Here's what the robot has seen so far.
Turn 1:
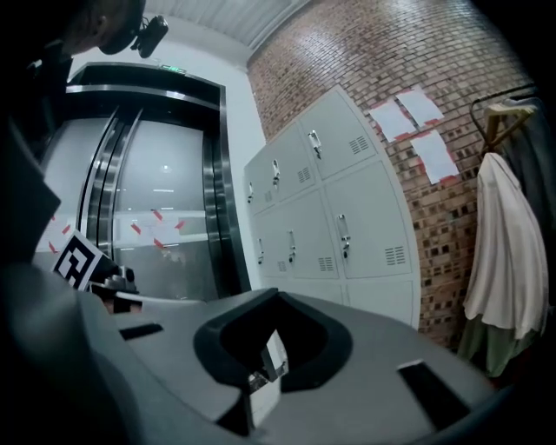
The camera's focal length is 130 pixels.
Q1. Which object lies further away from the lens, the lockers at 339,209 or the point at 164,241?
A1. the point at 164,241

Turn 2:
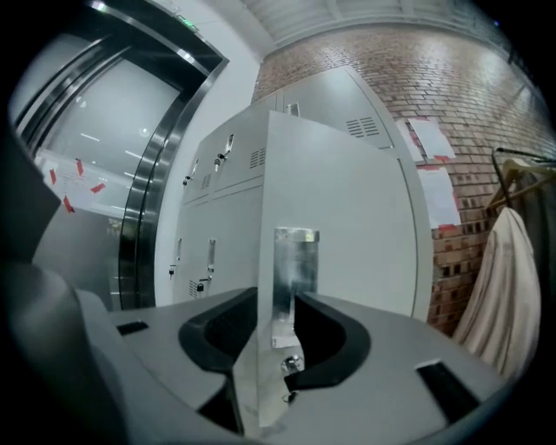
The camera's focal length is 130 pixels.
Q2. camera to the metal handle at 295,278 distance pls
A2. 4.2 inches

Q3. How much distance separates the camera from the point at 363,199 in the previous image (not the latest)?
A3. 17.6 inches

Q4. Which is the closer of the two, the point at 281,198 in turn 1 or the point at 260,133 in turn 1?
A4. the point at 281,198 in turn 1

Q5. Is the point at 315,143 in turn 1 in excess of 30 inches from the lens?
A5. no

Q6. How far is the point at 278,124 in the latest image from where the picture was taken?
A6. 5.1 inches

